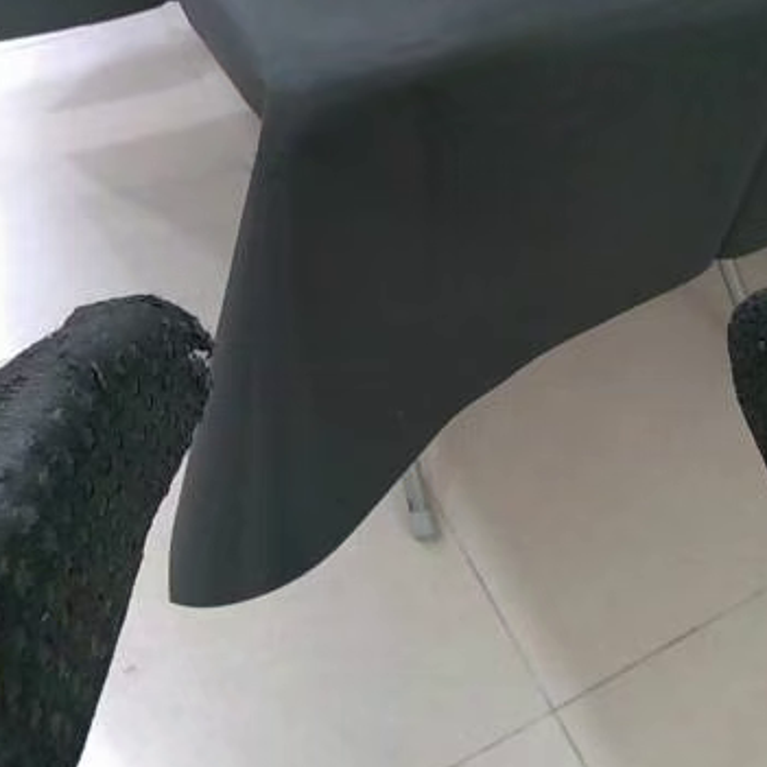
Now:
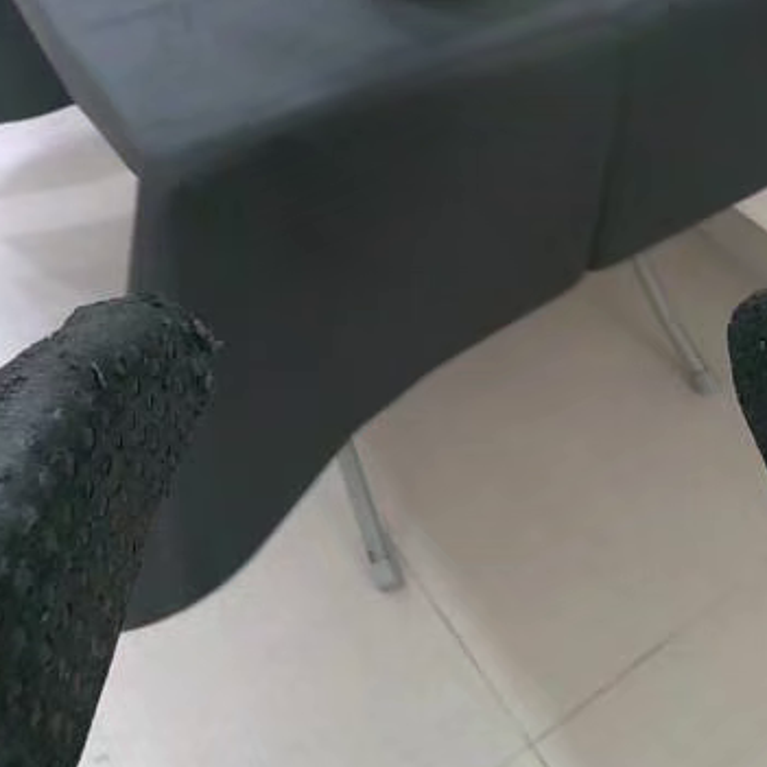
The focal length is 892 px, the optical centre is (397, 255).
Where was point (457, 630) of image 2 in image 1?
[492, 589]
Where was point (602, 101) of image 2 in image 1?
out of view
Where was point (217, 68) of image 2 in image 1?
out of view
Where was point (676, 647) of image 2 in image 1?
[714, 633]
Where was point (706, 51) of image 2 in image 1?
out of view
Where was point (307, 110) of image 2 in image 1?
[453, 56]
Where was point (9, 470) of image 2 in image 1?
on the gripper
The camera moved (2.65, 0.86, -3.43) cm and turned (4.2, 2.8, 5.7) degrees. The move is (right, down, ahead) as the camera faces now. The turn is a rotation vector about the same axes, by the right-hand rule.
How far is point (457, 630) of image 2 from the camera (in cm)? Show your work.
Same point in image 1: (492, 589)
Lens distortion: small
Without the rotation = (492, 589) rotated by (-4.2, -2.8, -5.7) degrees = (487, 654)
Parallax in x = 487 - 457 = 30 px
Pixels from centre = 487 - 397 = 90 px
Depth = (focal length * move right - pixels from centre * move ahead) / parallax = (892 * 2.65 - 90 * (-3.43)) / 30 = (2363.8 - (-308.7)) / 30 = 2672.5 / 30 = 89.1 cm
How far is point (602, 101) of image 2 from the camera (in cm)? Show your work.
Same point in image 1: out of view, so can't triangulate
Depth ≈ 34.3 cm
